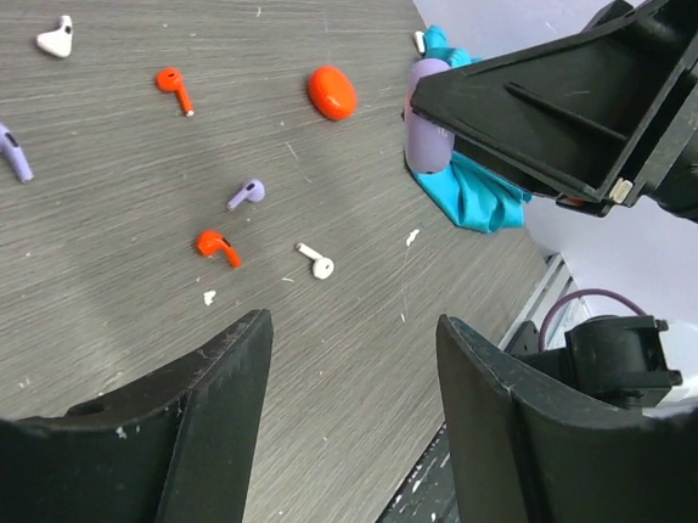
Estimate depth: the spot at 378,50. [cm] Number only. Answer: 55.2
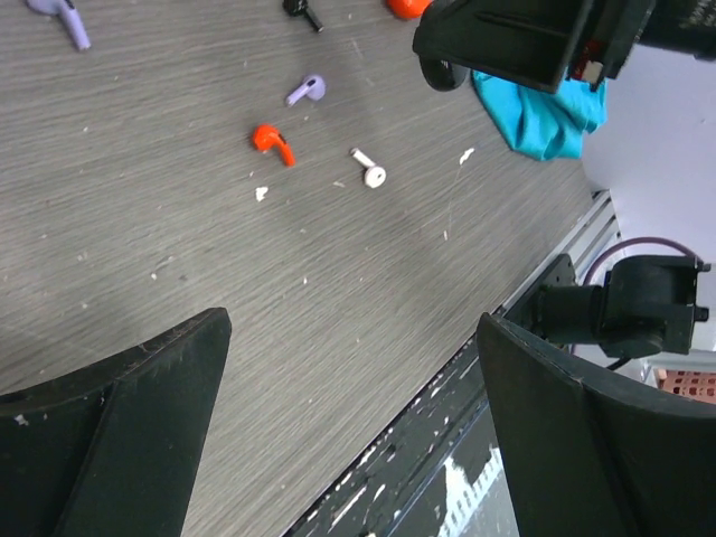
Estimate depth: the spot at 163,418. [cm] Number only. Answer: 10.0
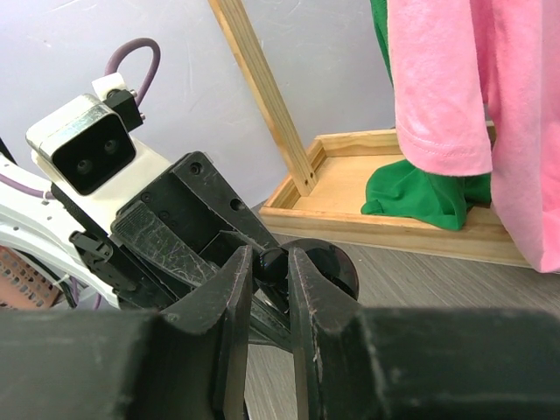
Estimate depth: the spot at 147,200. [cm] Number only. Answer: 19.9
